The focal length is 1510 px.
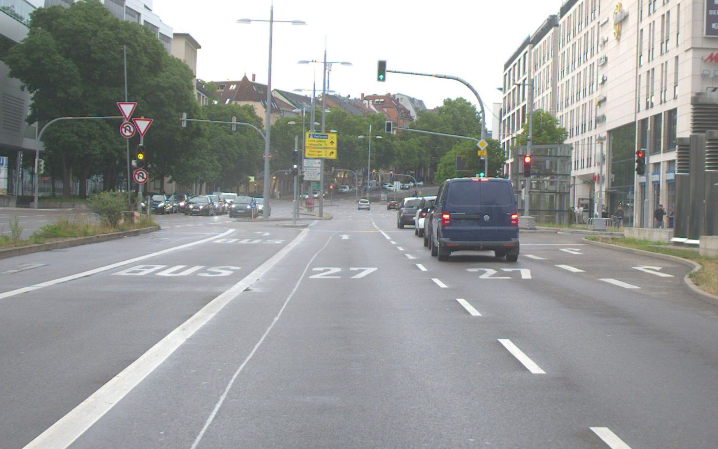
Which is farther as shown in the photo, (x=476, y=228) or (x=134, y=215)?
(x=134, y=215)

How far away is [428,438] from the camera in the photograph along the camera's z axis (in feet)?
32.1

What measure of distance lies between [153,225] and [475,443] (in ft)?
153

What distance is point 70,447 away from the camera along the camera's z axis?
9462 mm

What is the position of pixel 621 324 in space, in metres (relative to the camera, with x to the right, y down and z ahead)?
(3.16, 1.19, 18.16)

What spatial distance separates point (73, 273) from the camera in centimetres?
2722

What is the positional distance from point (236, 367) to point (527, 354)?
2.96 metres

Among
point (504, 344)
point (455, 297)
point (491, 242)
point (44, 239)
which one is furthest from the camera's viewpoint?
point (44, 239)

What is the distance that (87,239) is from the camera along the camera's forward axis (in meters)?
42.9

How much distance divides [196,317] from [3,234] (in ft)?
69.7

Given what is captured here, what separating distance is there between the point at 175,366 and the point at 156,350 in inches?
51.1

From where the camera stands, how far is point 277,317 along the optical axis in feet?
61.4

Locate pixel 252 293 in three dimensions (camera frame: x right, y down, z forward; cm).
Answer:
(-161, 104, 2288)

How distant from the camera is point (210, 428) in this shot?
10.2m

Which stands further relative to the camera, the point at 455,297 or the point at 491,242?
the point at 491,242

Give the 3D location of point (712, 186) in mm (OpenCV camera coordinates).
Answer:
(9315, -990, 39843)

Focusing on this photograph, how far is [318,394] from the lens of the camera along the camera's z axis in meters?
11.9

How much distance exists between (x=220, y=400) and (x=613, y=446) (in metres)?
3.30

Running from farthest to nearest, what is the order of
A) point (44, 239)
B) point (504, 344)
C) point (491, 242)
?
point (44, 239), point (491, 242), point (504, 344)

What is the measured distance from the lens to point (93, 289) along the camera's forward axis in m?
23.3

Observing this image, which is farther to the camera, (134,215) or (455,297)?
(134,215)

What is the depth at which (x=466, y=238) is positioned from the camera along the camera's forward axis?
35.0 meters

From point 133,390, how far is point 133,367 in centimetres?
133
